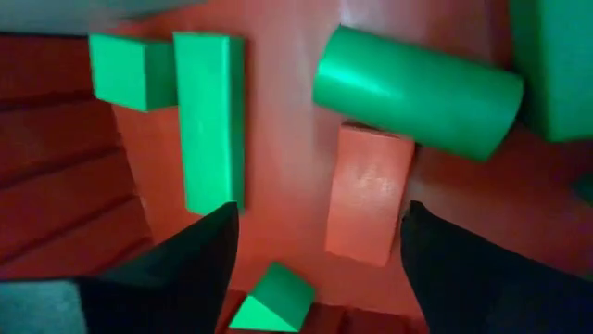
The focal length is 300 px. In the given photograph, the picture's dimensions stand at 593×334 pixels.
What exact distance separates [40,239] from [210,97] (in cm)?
11.3

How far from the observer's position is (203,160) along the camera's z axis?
15.1cm

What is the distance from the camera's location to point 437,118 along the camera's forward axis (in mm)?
95

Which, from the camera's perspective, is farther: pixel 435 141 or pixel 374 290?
pixel 374 290

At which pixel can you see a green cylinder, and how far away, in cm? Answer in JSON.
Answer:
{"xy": [418, 88], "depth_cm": 9.5}

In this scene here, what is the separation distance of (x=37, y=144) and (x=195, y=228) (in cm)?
12.8

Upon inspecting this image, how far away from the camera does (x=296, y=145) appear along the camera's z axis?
5.68 inches

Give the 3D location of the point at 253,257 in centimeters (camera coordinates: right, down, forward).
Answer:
(-2.5, 5.4, 17.8)

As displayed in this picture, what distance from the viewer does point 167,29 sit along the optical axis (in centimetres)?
14.8

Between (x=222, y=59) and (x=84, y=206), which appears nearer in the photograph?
(x=222, y=59)

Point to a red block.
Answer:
(365, 194)

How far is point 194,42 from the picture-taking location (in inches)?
5.21

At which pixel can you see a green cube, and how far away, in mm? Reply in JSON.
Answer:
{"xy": [130, 69], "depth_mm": 140}

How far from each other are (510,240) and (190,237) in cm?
12.6

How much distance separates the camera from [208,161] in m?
0.150

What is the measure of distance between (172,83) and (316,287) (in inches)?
5.24

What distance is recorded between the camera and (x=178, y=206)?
0.187 metres

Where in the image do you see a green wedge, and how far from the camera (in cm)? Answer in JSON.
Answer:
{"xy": [273, 297], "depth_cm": 15.8}

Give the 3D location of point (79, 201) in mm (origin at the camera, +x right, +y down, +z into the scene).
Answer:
(-120, 20, 166)

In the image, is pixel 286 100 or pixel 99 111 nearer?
pixel 286 100

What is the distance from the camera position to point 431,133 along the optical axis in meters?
0.099

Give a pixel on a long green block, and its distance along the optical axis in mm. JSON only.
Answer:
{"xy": [208, 121], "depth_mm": 143}
